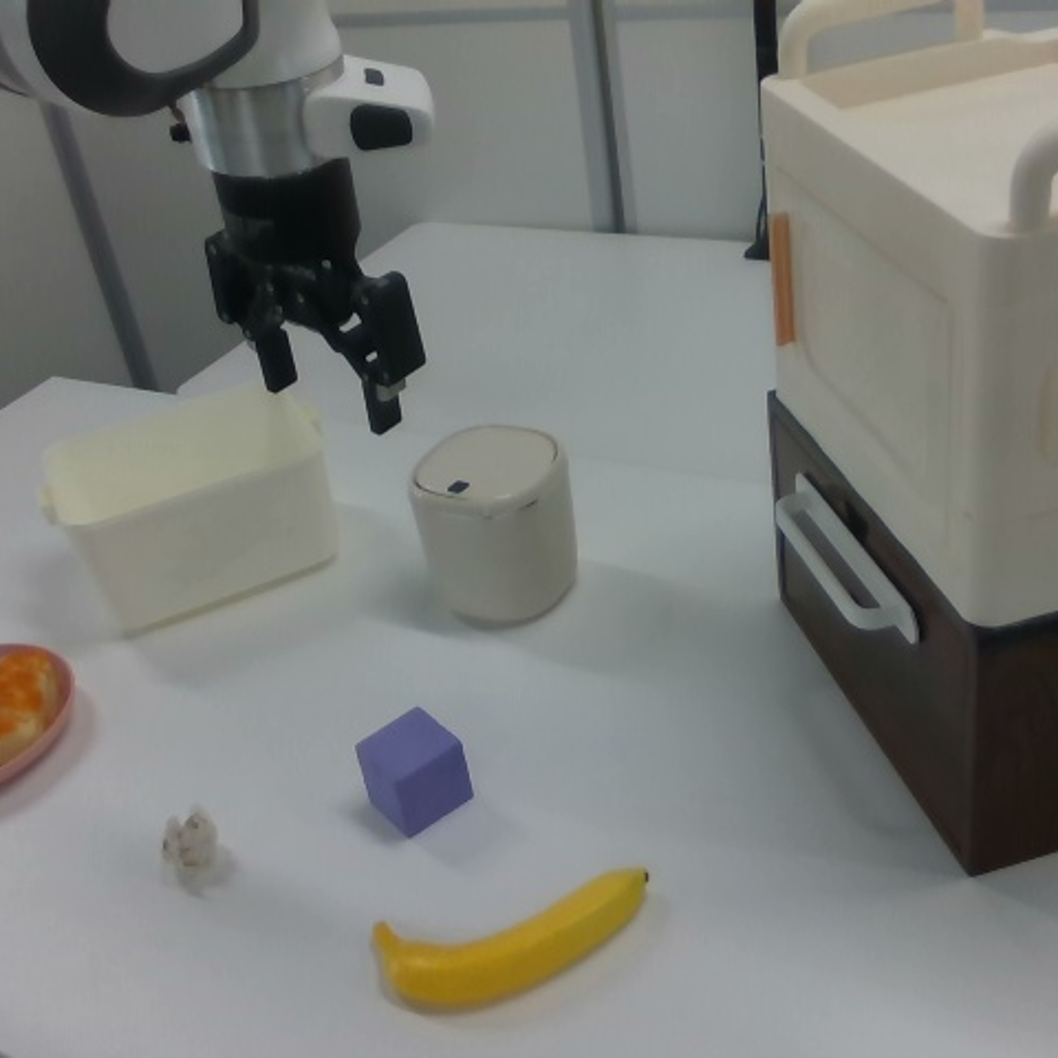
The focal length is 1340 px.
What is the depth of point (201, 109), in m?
0.688
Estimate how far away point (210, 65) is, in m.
0.629
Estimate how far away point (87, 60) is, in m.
0.588
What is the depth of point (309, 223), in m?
0.730
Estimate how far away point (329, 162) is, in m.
0.743
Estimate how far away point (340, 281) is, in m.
0.756
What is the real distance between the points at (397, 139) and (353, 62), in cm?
5.4
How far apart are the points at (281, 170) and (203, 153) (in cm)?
4.1
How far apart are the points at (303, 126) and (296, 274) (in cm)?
10.1
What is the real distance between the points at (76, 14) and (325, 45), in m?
0.144
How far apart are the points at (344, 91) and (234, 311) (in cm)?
19.0
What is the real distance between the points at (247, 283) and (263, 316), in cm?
4.0
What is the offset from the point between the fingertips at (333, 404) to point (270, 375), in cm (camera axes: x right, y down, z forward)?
-4.2, -1.9, 0.8
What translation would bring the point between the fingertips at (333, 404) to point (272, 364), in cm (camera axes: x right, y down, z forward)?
-4.0, -2.6, 0.6
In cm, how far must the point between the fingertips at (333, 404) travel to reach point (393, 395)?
6.1
